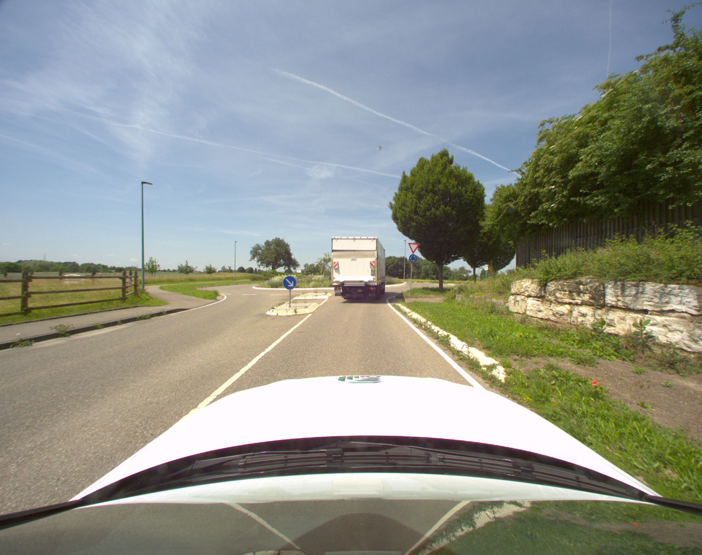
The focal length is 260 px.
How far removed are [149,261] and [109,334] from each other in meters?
44.0

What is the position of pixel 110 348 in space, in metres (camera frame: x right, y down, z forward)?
(-5.36, 1.57, 5.74)

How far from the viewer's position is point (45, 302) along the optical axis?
33.7 ft

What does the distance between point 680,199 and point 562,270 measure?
7.36 feet

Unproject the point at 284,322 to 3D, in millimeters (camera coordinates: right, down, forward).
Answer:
(-2379, 1534, 8799)

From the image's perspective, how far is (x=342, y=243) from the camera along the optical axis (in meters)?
14.3

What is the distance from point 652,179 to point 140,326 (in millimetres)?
14006

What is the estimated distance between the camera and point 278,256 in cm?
7683

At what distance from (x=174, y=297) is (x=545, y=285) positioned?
2118cm

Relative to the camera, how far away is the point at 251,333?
7229mm

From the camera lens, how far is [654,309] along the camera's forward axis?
450cm

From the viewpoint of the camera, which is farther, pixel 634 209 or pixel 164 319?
pixel 164 319

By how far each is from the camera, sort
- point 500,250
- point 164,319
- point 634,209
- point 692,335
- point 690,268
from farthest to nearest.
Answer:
point 500,250 > point 164,319 > point 634,209 > point 690,268 > point 692,335

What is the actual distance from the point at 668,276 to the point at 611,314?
1031 millimetres

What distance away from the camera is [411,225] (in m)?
18.7

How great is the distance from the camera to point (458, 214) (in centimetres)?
1793

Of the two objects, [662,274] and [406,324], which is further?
[406,324]

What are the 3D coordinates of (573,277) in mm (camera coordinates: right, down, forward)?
(4784, 32, 5766)

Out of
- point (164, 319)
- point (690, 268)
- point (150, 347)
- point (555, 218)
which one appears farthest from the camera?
point (164, 319)

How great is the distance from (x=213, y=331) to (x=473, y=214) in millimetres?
16883

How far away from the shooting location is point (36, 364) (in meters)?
4.68

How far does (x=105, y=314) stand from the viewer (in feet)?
31.8

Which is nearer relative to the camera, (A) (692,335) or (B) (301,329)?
(A) (692,335)
